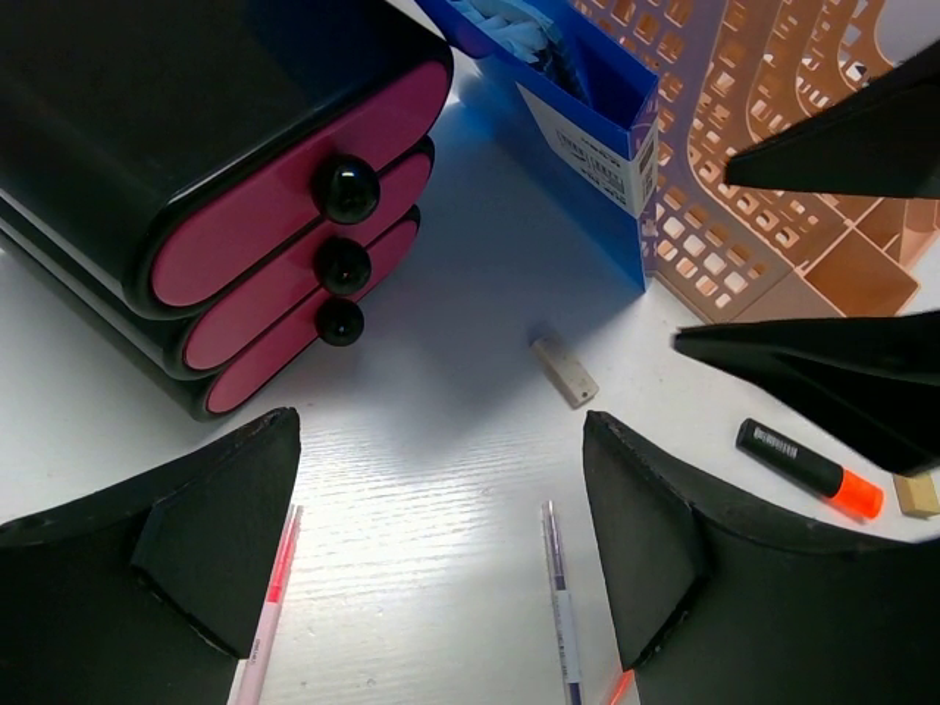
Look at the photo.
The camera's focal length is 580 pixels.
Could you work out how far sideways the hand must move to line up with the pink pen at [253, 682]?
Roughly 100 millimetres to the left.
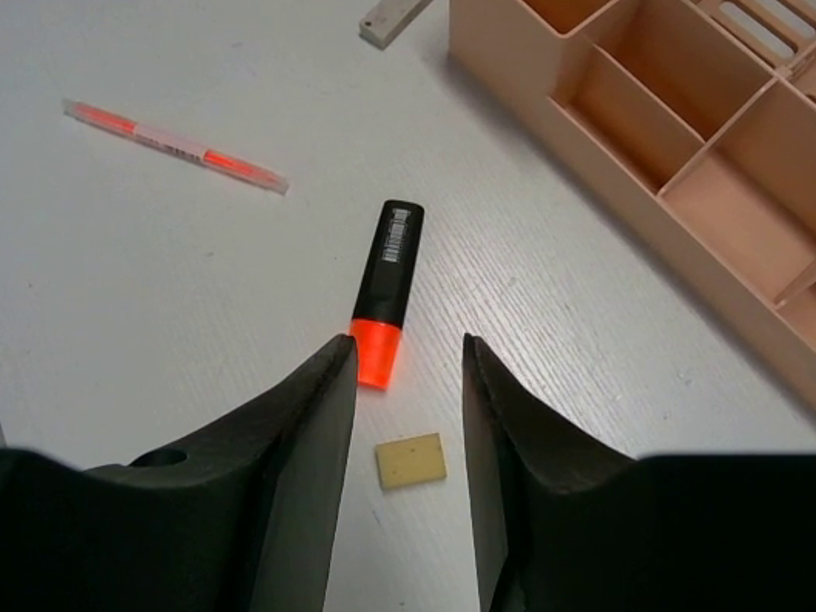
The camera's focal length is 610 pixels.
Could you work out how far sideways the hand must move to line up with the peach file rack at [730, 90]?
Roughly 154 millimetres to the right.
